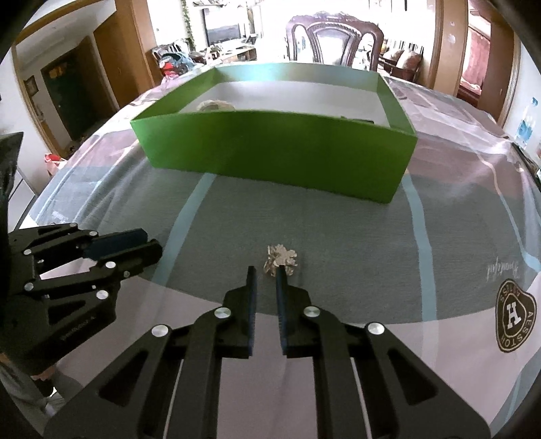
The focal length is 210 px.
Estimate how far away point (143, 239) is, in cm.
15.4
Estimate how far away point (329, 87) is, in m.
0.260
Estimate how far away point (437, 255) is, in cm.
13.0
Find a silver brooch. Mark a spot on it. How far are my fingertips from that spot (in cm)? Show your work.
Where the fingertips would meet: pixel (269, 277), depth: about 12.9 cm
Silver brooch: pixel (281, 259), depth: about 13.7 cm
Forward = object depth - fingertip depth = 13.7 - 12.9 = 0.8 cm
Right of the fingertips: about 0.8 cm
Down from the fingertips: about -1.0 cm
Straight-line distance = sqrt(forward^2 + right^2 + down^2) = sqrt(0.8^2 + 0.8^2 + (-1.0)^2) = 1.5 cm
